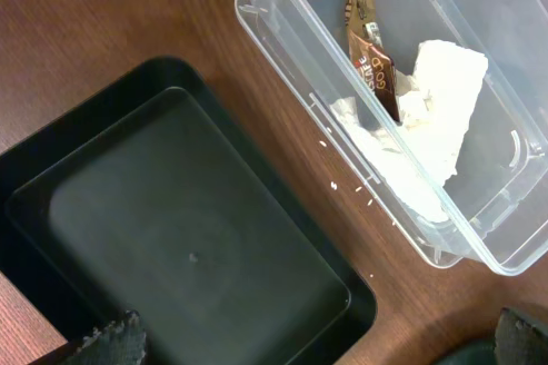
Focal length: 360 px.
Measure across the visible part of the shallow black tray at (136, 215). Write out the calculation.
True size ~ 19.3 cm
Opposite edges: (69, 337), (273, 173)
Size in pixels = sqrt((273 - 69)**2 + (337 - 173)**2) = 262 px
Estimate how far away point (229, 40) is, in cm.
32.1
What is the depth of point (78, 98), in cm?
29.1
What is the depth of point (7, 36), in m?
0.28
